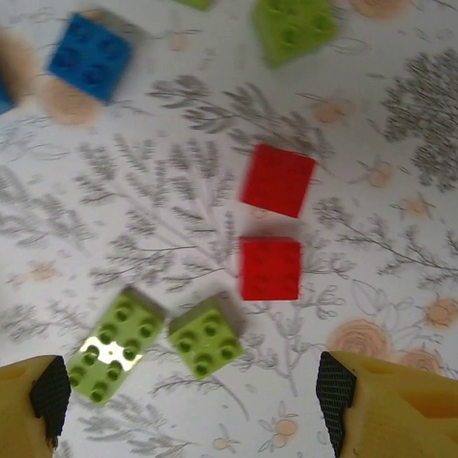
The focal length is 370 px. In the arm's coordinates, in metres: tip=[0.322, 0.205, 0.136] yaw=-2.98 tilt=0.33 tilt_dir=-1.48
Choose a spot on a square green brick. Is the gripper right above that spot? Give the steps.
Square green brick: pixel (293, 28)
Spot straight below the gripper: (185, 267)
Gap right in the image ≈ 0.054 m
Gap up in the image ≈ 0.123 m
Image right, in the arm's axes = (cos(yaw), sin(yaw)) = (cos(-2.98), sin(-2.98)) = (-0.987, -0.161)
Image up, in the arm's axes = (-sin(yaw), cos(yaw)) = (0.161, -0.987)
Move = gap right × image right + gap up × image up = 0.054 × (-0.987, -0.161) + 0.123 × (0.161, -0.987) = (-0.033, -0.130) m
Goal = tip + move = (0.322, 0.205) + (-0.033, -0.130) = (0.289, 0.075) m
Distance to move = √((-0.033)² + (-0.130)²) = 0.134 m
Lined up (within 0.02 m)? 0.134 ≥ 0.02, so no
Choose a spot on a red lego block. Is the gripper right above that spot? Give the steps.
Red lego block: pixel (280, 174)
Spot straight below the gripper: (185, 267)
Gap right in the image ≈ 0.048 m
Gap up in the image ≈ 0.052 m
Image right, in the arm's axes = (cos(yaw), sin(yaw)) = (cos(-2.98), sin(-2.98)) = (-0.987, -0.161)
Image up, in the arm's axes = (-sin(yaw), cos(yaw)) = (0.161, -0.987)
Move = gap right × image right + gap up × image up = 0.048 × (-0.987, -0.161) + 0.052 × (0.161, -0.987) = (-0.039, -0.059) m
Goal = tip + move = (0.322, 0.205) + (-0.039, -0.059) = (0.283, 0.146) m
Distance to move = √((-0.039)² + (-0.059)²) = 0.071 m
Lined up (within 0.02 m)? 0.071 ≥ 0.02, so no
